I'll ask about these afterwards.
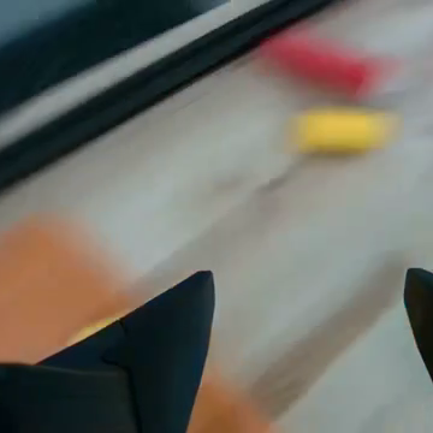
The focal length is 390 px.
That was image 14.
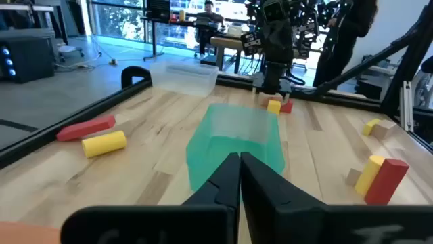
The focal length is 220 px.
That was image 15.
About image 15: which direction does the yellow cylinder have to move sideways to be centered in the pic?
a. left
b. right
b.

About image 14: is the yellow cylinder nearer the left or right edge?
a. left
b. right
b.

